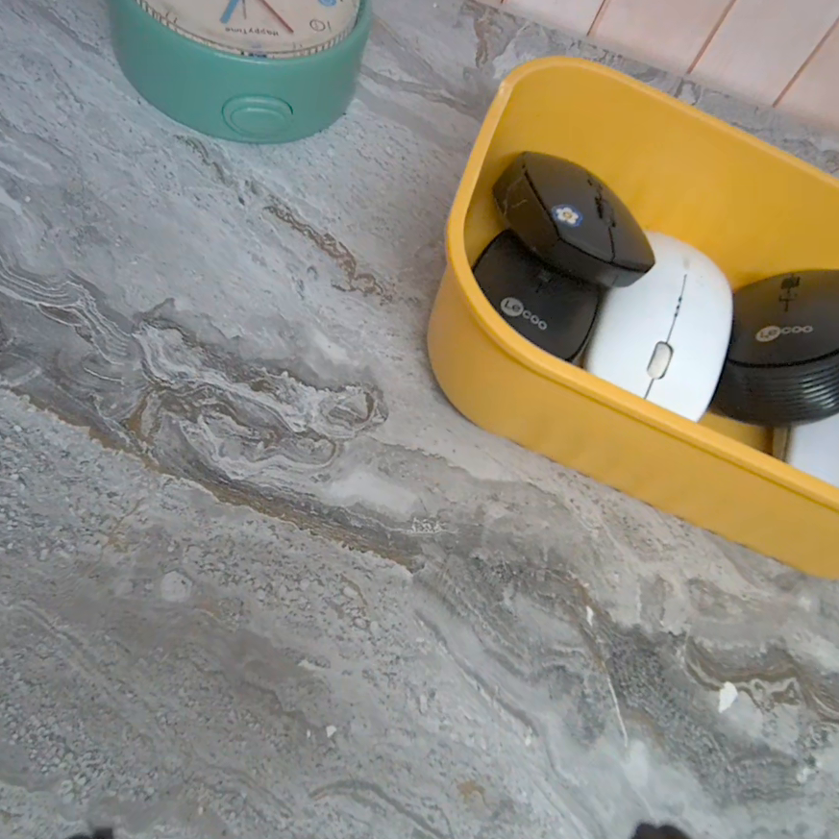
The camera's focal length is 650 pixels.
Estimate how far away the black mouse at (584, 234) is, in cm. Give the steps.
Real size: about 7.1 cm
Endpoints: (512, 162), (632, 281)
Size in the image = sqrt((632 - 512)^2 + (281 - 162)^2) = 169 px
Distance from the camera = focal length * real size / size in the image = 650 * 7.1 / 169 = 27.3 cm
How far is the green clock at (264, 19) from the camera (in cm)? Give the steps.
Real size: about 11.7 cm
Endpoints: (110, 19), (371, 19)
Size in the image = 371 - 110 = 261 px
Distance from the camera = focal length * real size / size in the image = 650 * 11.7 / 261 = 29.1 cm
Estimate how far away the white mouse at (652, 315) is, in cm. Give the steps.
Real size: about 5.6 cm
Endpoints: (606, 294), (727, 349)
Size in the image = sqrt((727 - 606)^2 + (349 - 294)^2) = 133 px
Distance from the camera = focal length * real size / size in the image = 650 * 5.6 / 133 = 27.4 cm
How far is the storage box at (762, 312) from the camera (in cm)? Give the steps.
Real size: about 16.5 cm
Endpoints: (671, 513), (826, 174)
Size in the image = sqrt((826 - 671)^2 + (513 - 174)^2) = 373 px
Distance from the camera = focal length * real size / size in the image = 650 * 16.5 / 373 = 28.8 cm
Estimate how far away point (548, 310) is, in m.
0.262
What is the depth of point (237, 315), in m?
0.268
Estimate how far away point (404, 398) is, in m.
0.271
